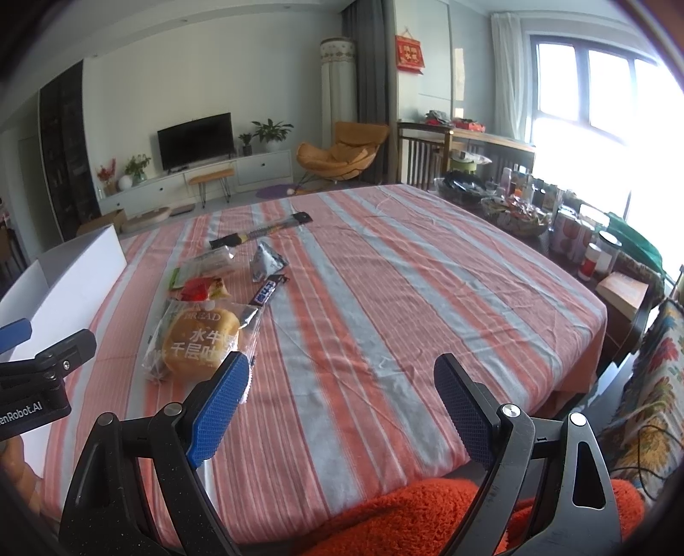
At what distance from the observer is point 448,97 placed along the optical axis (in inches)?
85.79

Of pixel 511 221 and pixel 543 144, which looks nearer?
pixel 511 221

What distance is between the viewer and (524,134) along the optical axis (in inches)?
84.63

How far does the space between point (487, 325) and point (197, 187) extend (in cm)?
293.3

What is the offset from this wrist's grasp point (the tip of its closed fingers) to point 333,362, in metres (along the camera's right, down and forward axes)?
(-0.006, 0.042, 0.123)

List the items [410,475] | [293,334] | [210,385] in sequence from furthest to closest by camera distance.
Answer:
[293,334]
[410,475]
[210,385]

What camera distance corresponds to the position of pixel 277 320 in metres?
0.31

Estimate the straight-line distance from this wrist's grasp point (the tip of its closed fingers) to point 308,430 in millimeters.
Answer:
109

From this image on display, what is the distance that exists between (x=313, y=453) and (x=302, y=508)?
48mm

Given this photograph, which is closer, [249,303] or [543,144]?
[249,303]

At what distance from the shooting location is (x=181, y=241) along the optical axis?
508 millimetres

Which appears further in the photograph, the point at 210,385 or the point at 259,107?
the point at 259,107

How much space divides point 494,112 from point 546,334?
3.56 meters

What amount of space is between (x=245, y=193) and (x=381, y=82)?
1.83 meters

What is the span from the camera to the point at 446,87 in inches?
82.95

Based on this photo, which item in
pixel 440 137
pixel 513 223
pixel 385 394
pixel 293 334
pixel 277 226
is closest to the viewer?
pixel 385 394

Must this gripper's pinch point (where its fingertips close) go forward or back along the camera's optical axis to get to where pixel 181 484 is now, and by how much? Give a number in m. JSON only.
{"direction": "back", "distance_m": 0.090}

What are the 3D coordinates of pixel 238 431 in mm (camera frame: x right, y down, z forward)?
(-86, 127, 187)

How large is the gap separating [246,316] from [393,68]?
267.8cm

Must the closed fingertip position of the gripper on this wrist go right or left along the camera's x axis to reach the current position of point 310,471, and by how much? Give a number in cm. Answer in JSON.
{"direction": "left", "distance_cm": 2.3}

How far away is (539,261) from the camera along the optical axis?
15.71 inches

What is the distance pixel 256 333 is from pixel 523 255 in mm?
484

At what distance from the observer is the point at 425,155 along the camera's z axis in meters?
2.01

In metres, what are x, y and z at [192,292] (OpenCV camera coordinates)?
(-0.170, 0.011, 0.273)

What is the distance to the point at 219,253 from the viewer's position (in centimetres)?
37.7

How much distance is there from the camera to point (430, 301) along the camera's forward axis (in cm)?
32.4

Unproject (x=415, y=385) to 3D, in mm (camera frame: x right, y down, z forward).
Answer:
(71, 95, 224)
